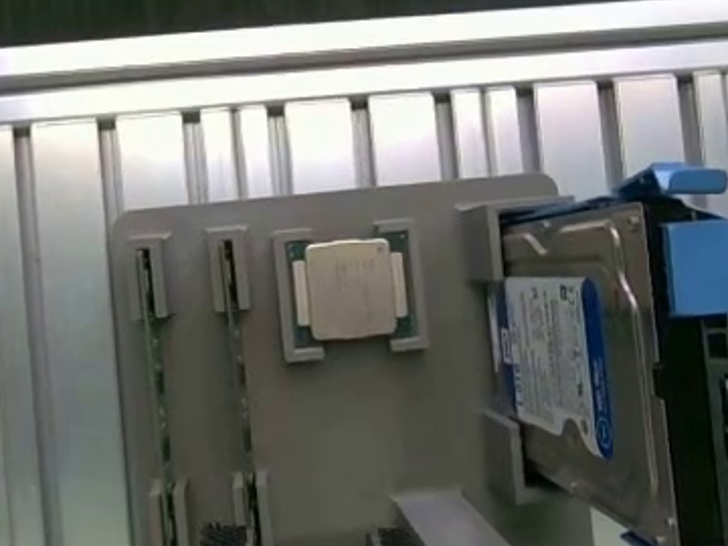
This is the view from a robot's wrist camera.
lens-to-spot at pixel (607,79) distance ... 40 cm
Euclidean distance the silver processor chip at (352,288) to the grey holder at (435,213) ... 5 cm
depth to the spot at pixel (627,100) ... 40 cm
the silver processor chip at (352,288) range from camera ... 36 cm
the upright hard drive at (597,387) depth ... 27 cm
